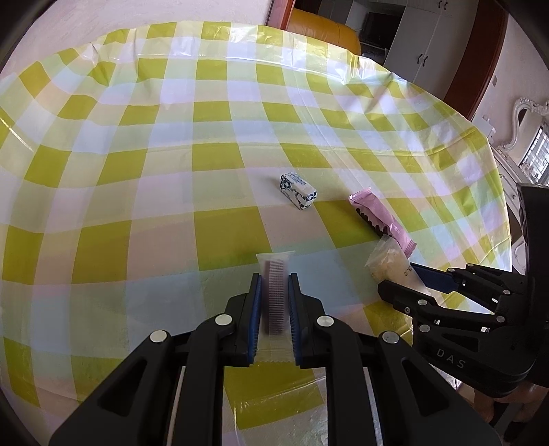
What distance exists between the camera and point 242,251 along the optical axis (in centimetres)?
16.1

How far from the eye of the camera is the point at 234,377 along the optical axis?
105mm

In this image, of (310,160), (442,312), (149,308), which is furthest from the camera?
(310,160)

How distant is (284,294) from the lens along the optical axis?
115 mm

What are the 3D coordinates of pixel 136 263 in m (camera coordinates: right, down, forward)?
(-0.105, 0.027, 0.133)

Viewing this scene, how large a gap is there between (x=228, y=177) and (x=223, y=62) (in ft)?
0.925

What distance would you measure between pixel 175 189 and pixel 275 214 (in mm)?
98

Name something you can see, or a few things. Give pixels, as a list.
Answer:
- clear-wrapped purple snack bar (276,295)

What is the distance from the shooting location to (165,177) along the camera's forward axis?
0.625 ft

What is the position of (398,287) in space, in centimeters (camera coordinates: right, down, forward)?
(9.7, 4.6, 14.2)

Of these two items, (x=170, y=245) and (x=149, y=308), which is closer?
(x=149, y=308)

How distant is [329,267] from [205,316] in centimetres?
10.3

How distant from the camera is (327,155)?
0.919 ft

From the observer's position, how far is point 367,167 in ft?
0.947

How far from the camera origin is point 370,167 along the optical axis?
29.1cm

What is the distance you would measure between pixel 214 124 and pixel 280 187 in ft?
0.488

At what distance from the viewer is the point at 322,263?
0.169 metres

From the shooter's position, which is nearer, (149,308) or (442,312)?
(442,312)
